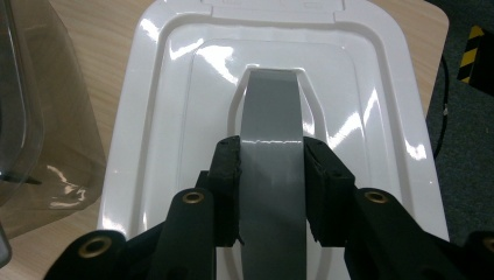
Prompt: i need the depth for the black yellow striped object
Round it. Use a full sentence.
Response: The depth at the black yellow striped object is 111 centimetres.

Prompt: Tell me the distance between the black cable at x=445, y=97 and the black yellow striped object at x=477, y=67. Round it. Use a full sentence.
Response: Taking depth into account, the black cable at x=445, y=97 and the black yellow striped object at x=477, y=67 are 25 centimetres apart.

